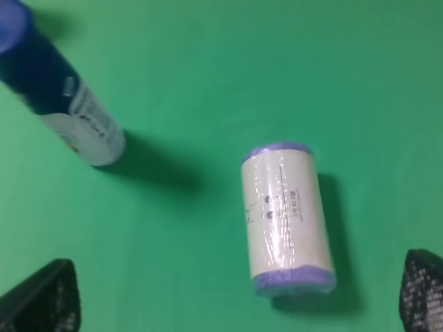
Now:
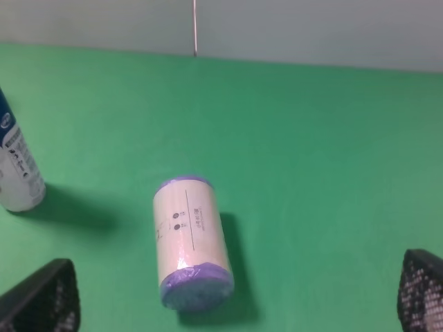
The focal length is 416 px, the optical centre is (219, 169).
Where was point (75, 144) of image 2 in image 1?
[152, 78]
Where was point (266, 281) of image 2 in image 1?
[372, 264]
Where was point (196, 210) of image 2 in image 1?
[292, 193]
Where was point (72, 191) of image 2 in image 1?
[152, 141]
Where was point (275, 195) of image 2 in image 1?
[388, 149]
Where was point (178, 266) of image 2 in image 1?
[272, 265]
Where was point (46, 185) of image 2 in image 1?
[125, 134]
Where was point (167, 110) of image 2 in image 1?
[254, 24]
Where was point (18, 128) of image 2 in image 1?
[85, 89]
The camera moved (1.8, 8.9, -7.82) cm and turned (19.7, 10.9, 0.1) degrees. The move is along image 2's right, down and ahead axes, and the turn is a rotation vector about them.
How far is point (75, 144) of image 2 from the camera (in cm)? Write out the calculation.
In image 1: (152, 78)
Lens distortion: small
Without the rotation = (152, 78) rotated by (-19.7, -10.9, -0.1) degrees = (68, 222)
Disparity in y = 222 - 144 = 78 px
Pixels from centre = 222 - 169 = 53 px
Depth = (focal length × move down - pixels from centre × move ahead) / disparity = (416 × 8.9 - 53 × (-7.82)) / 78 = (3702.4 - (-414.46)) / 78 = 4116.86 / 78 = 52.8 cm
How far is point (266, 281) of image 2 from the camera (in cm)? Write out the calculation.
In image 1: (372, 264)
Lens distortion: small
Without the rotation = (372, 264) rotated by (-19.7, -10.9, -0.1) degrees = (303, 424)
Disparity in y = 424 - 281 = 143 px
Pixels from centre = 424 - 169 = 255 px
Depth = (focal length × move down - pixels from centre × move ahead) / disparity = (416 × 8.9 - 255 × (-7.82)) / 143 = (3702.4 - (-1994.1)) / 143 = 5696.5 / 143 = 39.8 cm
